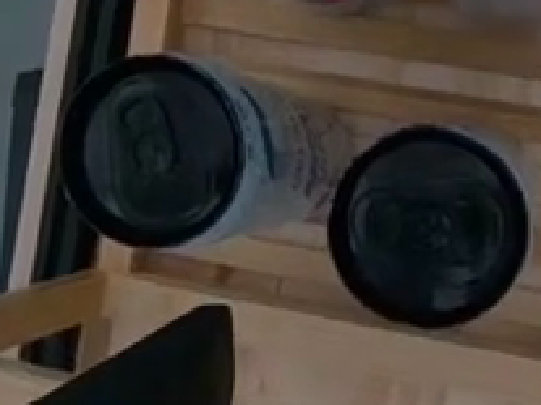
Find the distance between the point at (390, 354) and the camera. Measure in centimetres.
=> 36.1
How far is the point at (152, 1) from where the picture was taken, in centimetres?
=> 39.9
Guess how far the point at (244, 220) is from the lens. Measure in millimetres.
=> 260
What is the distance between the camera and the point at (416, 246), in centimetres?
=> 22.5
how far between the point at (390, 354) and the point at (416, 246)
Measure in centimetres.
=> 14.7
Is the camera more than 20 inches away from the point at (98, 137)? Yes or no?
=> No
